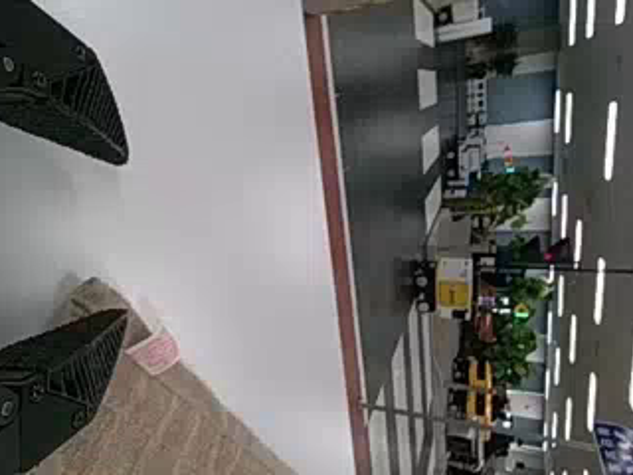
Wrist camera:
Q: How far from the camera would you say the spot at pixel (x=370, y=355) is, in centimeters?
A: 382.7 cm
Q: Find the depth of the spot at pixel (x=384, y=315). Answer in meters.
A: 4.282 m
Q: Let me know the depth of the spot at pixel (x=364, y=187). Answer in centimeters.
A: 367.0 cm
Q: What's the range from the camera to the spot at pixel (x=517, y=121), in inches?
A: 550.0 in
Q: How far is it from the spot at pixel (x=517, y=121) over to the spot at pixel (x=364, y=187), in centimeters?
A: 1230.1 cm
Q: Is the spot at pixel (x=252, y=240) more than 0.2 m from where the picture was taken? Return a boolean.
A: true
